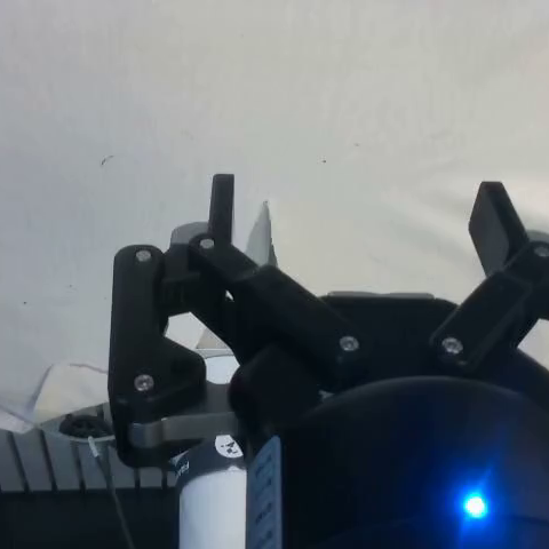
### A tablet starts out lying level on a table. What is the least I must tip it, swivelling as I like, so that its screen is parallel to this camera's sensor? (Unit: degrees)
45

